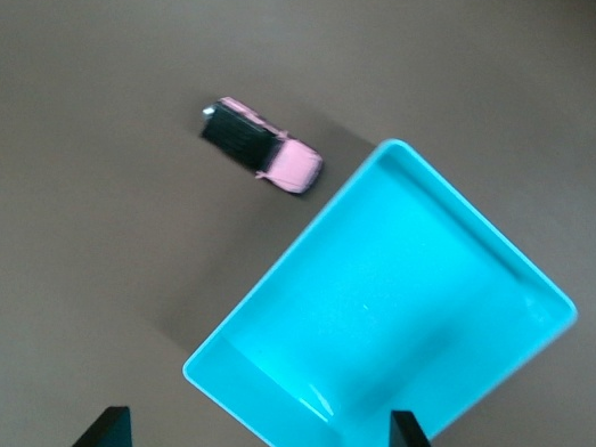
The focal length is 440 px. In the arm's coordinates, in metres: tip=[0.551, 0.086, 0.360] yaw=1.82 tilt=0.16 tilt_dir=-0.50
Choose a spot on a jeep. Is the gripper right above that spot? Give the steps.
Jeep: at (262, 147)
Going straight down, the gripper lands at: (313, 240)
Offset right in the picture ≈ -0.051 m
Offset up in the picture ≈ 0.102 m
Picture right, in the arm's axes = (cos(yaw), sin(yaw)) = (cos(1.82), sin(1.82)) = (-0.247, 0.969)
Picture up, in the arm's axes = (-sin(yaw), cos(yaw)) = (-0.969, -0.247)
Move = offset right × picture right + offset up × picture up = -0.051 × (-0.247, 0.969) + 0.102 × (-0.969, -0.247) = (-0.086, -0.075) m
Target = tip + move = (0.551, 0.086) + (-0.086, -0.075) = (0.465, 0.011) m
Length of the move = √((-0.086)² + (-0.075)²) = 0.114 m
Lined up (within 0.02 m)? 0.114 ≥ 0.02, so no
